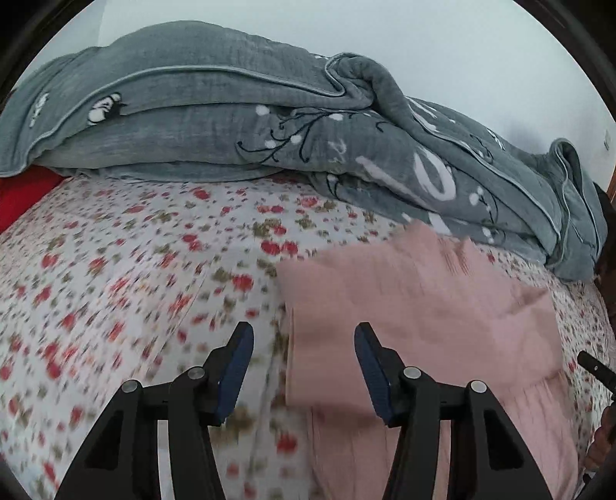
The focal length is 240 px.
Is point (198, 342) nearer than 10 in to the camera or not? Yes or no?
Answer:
Yes.
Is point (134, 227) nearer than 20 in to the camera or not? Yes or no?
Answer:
Yes.
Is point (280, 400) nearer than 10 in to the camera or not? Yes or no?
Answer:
Yes.
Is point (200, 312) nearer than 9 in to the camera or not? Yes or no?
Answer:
Yes.
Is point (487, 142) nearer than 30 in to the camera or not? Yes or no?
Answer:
Yes.
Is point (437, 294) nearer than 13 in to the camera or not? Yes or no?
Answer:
Yes.
